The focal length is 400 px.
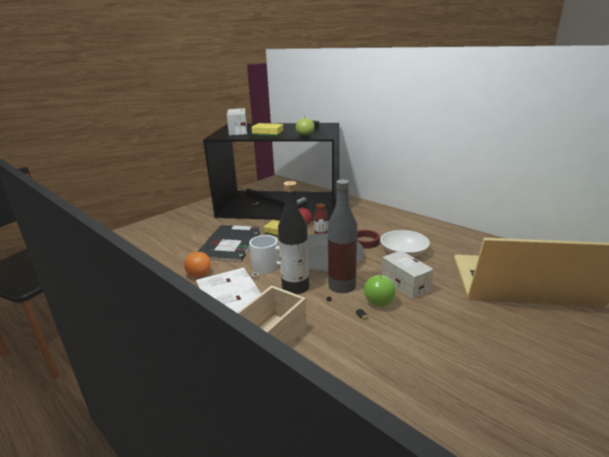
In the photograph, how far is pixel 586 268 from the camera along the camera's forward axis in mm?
911

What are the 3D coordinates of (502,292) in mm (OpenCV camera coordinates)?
(492, 160, 999)

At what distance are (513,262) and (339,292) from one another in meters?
0.425

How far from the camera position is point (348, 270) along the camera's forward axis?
3.438 ft

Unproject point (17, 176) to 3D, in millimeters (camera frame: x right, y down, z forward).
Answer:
(-735, -133, 1030)

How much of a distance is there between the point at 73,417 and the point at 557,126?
2.035 meters

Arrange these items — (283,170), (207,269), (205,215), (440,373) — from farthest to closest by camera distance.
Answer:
(283,170) → (205,215) → (207,269) → (440,373)

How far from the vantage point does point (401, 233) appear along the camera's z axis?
51.68 inches

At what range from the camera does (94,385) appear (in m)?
1.294

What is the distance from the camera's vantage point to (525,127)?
1.175 m

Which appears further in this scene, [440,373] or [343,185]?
[343,185]

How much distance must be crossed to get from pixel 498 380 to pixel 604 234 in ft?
2.081

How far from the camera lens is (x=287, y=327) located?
881mm

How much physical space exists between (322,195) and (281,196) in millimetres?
176

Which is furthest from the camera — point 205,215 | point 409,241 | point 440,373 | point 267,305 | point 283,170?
point 283,170

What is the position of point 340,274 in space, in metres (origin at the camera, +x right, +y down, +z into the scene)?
(0.094, 0.120, 1.051)

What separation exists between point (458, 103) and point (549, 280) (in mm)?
624

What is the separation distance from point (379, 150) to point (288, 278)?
2.401ft

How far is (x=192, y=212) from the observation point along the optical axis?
63.54 inches

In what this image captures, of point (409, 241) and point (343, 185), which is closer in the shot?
point (343, 185)

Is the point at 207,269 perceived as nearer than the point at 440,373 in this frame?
No

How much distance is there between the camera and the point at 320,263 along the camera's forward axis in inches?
47.68

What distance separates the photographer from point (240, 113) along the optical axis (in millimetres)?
1449
